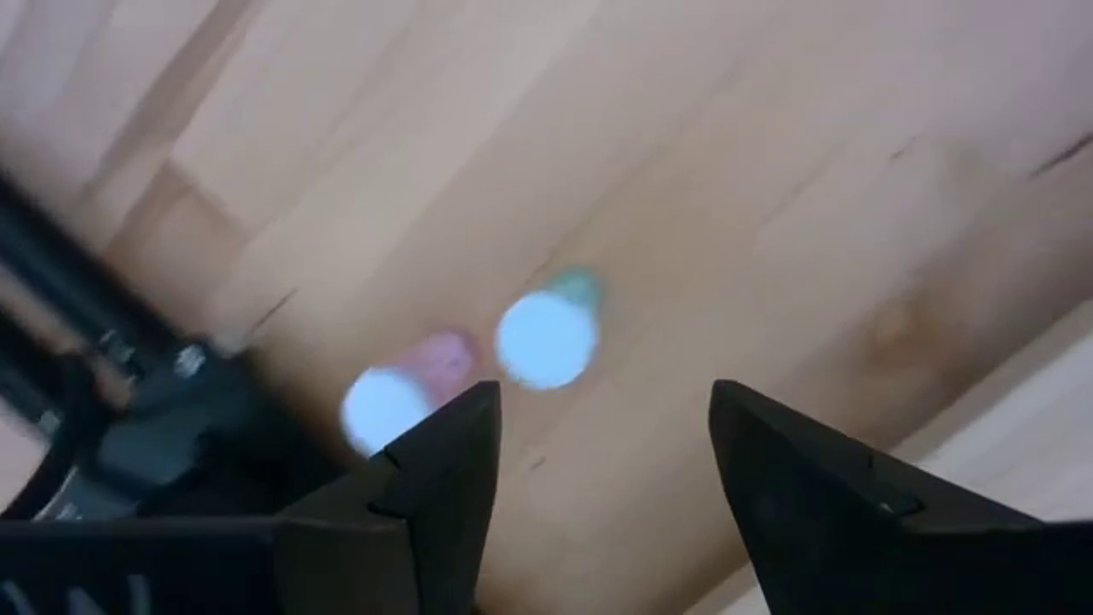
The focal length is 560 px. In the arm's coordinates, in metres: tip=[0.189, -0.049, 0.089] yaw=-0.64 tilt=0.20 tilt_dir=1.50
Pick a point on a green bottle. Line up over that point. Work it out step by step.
Green bottle: at (550, 333)
Where the gripper would land: (608, 313)
Offset right in the image ≈ -0.015 m
Offset up in the image ≈ 0.005 m (as if seen from straight overhead; perspective puts the point's pixel below the landing spot)
Image right, in the arm's axes = (cos(yaw), sin(yaw)) = (cos(-0.64), sin(-0.64)) = (0.802, -0.597)
Image up, in the arm's axes = (-sin(yaw), cos(yaw)) = (0.597, 0.802)
Move = offset right × image right + offset up × image up = -0.015 × (0.802, -0.597) + 0.005 × (0.597, 0.802) = (-0.009, 0.013) m
New position = tip + move = (0.189, -0.049) + (-0.009, 0.013) = (0.180, -0.036) m
Distance to move = √((-0.009)² + 0.013²) = 0.016 m
Lined up already (within 0.02 m)? 0.016 < 0.02, so yes
